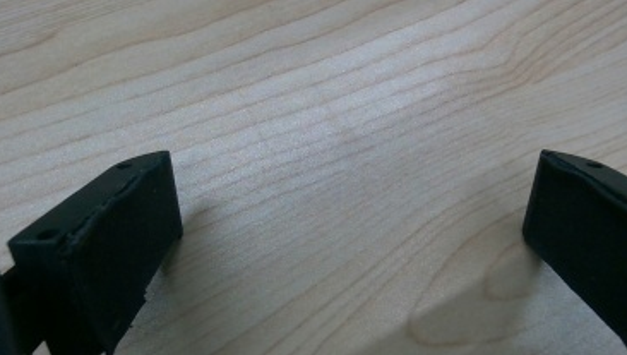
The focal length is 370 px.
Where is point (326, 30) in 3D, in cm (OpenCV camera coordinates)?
(0.4, -4.9, 12.3)

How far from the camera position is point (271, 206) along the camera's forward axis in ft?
0.329

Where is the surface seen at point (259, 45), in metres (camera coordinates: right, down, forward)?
(-0.017, -0.043, 0.121)

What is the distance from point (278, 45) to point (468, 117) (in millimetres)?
64

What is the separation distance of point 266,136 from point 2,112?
3.13 inches

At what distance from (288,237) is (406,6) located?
0.089 metres

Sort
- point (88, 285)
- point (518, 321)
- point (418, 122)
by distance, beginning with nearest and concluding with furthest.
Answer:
point (88, 285)
point (518, 321)
point (418, 122)

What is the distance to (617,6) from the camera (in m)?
0.125

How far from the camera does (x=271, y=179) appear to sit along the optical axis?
4.06 inches

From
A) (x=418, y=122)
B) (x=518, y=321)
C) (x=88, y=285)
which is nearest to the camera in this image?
(x=88, y=285)

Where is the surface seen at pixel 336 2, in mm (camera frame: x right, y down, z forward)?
(8, -60, 128)

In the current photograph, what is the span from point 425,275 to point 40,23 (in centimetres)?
14.5

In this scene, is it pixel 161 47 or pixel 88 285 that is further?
pixel 161 47

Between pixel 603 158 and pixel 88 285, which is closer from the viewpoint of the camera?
pixel 88 285

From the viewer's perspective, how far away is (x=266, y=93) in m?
0.114

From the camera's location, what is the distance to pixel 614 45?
118 millimetres

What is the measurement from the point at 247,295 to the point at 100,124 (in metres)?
0.067

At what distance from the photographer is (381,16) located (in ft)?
0.409

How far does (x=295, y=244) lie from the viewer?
0.096 meters

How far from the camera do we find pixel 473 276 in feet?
0.299

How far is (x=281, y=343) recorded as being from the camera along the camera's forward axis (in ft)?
0.286

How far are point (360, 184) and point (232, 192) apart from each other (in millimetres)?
35

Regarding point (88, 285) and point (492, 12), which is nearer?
point (88, 285)
